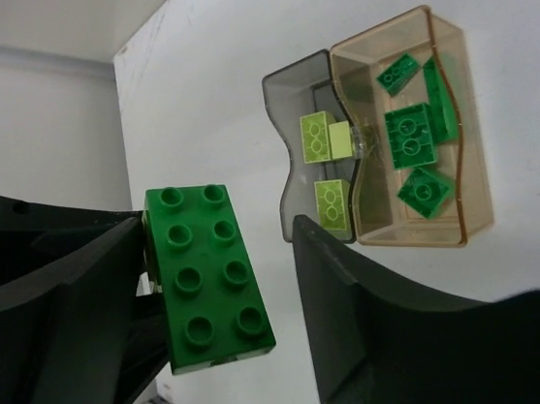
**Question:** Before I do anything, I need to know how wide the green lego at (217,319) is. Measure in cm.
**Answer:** Approx. 2.9 cm

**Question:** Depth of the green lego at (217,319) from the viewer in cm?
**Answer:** Approx. 11.2 cm

